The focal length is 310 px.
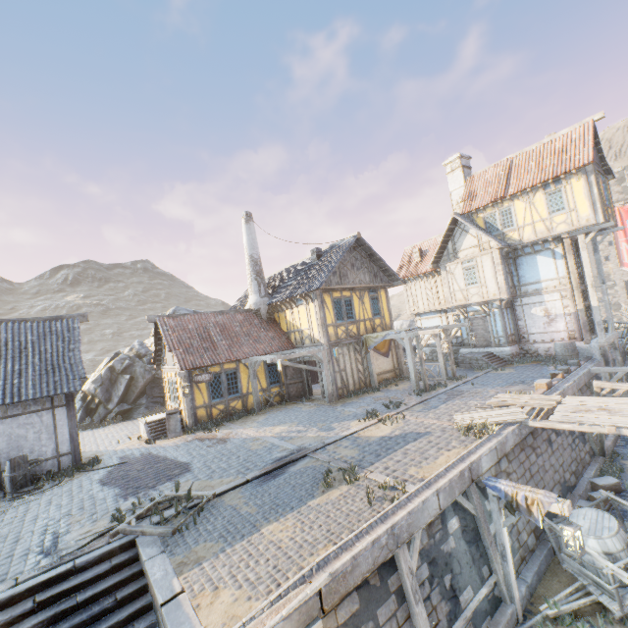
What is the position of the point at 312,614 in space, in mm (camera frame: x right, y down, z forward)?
(-21, 4303, 4492)

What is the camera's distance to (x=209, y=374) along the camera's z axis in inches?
595

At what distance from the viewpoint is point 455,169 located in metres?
22.9

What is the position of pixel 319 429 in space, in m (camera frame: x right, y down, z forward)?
(0.21, 4.46, 12.13)

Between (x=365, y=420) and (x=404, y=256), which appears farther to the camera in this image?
(x=404, y=256)

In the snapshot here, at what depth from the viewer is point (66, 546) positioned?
267 inches

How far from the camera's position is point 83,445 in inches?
601

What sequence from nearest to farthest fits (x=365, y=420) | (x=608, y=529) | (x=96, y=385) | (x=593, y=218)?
(x=608, y=529)
(x=365, y=420)
(x=593, y=218)
(x=96, y=385)

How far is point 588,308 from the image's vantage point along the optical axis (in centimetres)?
1880

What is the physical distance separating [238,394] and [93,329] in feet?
233

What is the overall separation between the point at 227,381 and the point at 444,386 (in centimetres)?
1096

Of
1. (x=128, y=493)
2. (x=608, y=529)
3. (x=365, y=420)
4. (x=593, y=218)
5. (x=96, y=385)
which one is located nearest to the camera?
(x=608, y=529)

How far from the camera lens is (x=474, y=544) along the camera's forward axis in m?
7.12

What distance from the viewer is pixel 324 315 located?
16672mm

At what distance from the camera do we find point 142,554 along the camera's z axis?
6.09 meters

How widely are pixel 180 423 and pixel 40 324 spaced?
712cm

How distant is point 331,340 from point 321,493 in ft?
32.1

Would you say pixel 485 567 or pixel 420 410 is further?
pixel 420 410

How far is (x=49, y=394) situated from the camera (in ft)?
36.3

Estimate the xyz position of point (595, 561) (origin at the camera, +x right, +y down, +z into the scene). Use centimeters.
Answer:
(608, 536, 679)

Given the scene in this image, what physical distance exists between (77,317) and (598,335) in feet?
83.7

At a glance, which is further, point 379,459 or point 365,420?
point 365,420

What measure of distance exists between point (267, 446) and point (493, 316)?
16.3 metres
